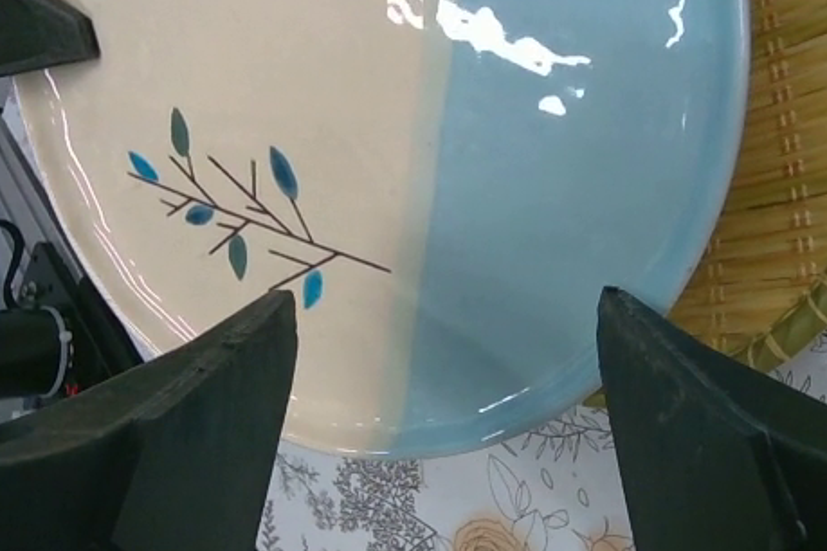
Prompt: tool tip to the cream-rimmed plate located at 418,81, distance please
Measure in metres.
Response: Approximately 0.052 metres.

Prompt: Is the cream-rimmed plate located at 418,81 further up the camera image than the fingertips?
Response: Yes.

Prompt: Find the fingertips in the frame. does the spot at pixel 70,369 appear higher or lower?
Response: Lower.

